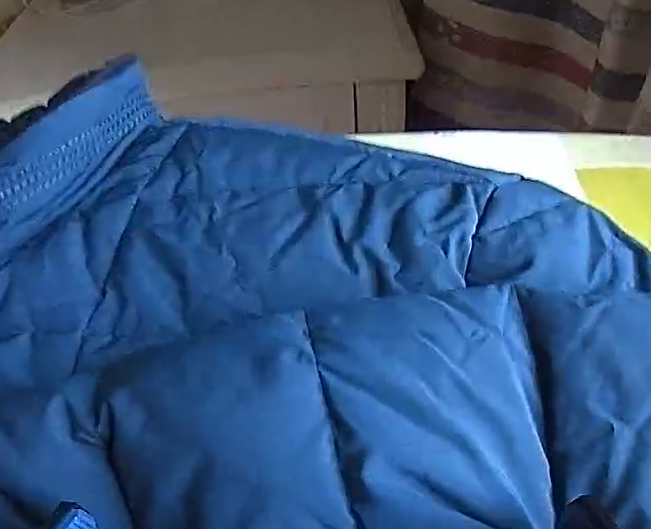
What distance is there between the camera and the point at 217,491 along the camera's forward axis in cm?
11.1

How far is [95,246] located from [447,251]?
0.104m

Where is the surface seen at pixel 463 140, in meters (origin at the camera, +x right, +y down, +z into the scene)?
(0.056, -0.051, 0.242)

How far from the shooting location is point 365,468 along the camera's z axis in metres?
0.114

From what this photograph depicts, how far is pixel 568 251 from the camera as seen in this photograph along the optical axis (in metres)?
0.165

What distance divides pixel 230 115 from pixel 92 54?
18.4 centimetres

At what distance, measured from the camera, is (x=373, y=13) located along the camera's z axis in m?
0.633

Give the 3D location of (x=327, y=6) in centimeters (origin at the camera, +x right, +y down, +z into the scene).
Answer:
(0.2, -29.2, 64.9)

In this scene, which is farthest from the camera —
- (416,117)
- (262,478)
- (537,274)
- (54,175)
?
(416,117)

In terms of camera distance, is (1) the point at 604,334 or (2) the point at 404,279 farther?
(2) the point at 404,279

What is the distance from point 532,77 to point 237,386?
23.44 inches

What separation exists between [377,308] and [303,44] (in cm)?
50.9

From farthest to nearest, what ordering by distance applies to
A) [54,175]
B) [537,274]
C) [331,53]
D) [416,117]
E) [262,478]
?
1. [416,117]
2. [331,53]
3. [54,175]
4. [537,274]
5. [262,478]

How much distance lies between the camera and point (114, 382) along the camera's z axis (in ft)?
0.423

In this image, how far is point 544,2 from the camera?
557 millimetres

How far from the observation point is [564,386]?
12.5 centimetres

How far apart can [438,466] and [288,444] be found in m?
0.030

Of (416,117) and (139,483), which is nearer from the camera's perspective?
(139,483)

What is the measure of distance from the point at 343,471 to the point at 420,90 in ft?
2.015

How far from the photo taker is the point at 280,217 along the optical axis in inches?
7.06

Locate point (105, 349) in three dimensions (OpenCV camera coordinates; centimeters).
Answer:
(-5.8, 2.1, 15.4)

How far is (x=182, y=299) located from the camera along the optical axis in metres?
0.162

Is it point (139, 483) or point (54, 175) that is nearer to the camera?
point (139, 483)
